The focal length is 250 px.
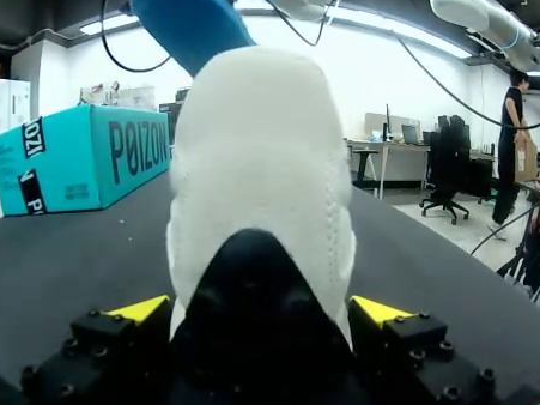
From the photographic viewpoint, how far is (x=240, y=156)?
75 mm

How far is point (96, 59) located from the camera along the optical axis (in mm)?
2460

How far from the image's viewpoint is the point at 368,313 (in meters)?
0.085

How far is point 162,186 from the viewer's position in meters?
0.453

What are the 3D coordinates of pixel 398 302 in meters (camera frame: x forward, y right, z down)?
(0.134, 0.081, 0.061)

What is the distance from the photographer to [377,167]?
3087mm

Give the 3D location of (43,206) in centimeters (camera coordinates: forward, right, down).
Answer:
(29.0, -37.1, 0.1)

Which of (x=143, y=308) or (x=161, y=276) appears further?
(x=161, y=276)

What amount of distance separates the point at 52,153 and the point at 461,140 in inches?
105.90

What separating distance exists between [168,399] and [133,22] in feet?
12.209

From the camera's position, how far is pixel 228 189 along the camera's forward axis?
0.074 m

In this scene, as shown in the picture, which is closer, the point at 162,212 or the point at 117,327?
the point at 117,327

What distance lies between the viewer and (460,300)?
0.411 feet

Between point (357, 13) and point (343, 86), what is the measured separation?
42.00 inches

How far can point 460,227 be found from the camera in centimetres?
209.3

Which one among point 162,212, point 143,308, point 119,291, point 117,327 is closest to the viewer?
point 117,327

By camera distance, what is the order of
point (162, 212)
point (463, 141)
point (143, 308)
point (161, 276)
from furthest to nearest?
point (463, 141), point (162, 212), point (161, 276), point (143, 308)

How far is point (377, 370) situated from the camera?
0.224 ft

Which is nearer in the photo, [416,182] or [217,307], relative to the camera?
[217,307]

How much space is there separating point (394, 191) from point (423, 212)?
0.949 meters

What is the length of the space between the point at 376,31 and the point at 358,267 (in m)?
3.862

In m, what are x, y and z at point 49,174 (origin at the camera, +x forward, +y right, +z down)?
(0.279, -0.340, -0.049)

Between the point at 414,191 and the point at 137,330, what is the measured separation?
395.5 centimetres
